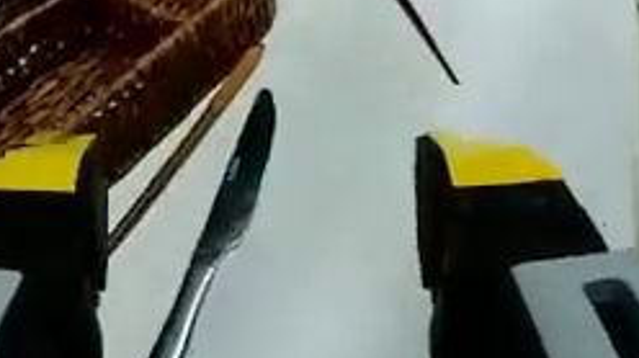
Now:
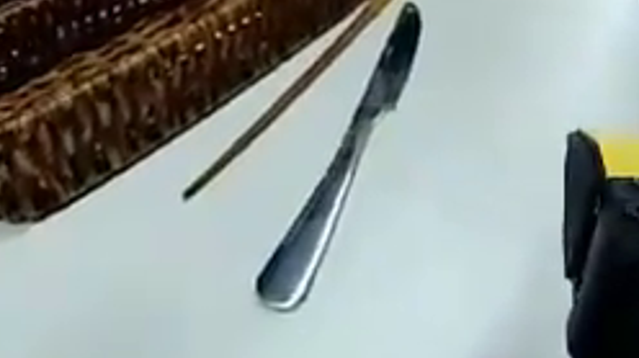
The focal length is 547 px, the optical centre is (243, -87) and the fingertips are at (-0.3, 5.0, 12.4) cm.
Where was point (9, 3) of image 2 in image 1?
out of view
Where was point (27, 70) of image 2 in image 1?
out of view
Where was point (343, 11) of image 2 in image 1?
[188, 107]
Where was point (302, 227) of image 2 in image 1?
out of view
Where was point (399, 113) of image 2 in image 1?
[243, 247]
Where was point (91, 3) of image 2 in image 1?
out of view
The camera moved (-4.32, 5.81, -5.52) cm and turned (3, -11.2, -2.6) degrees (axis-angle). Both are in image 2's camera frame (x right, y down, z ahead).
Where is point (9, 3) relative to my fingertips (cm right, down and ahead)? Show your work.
Match in image 1: out of view, so can't triangulate
Depth by eye ≈ 33.6 cm
Right of the camera ≈ -15.6 cm
Down from the camera ≈ 6.0 cm
From the fingertips = (right, down, depth) - fingertips = (-15.6, 6.0, 33.6) - (-0.3, 5.0, 12.4) = (-15.3, 1.0, 21.2) cm
Would closing now pinch that exact spot? no
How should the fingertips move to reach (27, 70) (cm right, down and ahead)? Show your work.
Match in image 1: out of view, so can't triangulate
Depth by eye ≈ 26.4 cm
Right of the camera ≈ -11.4 cm
Down from the camera ≈ 8.3 cm
From the fingertips = (right, down, depth) - fingertips = (-11.4, 8.3, 26.4) - (-0.3, 5.0, 12.4) = (-11.1, 3.3, 14.0) cm
Would closing now pinch that exact spot? no
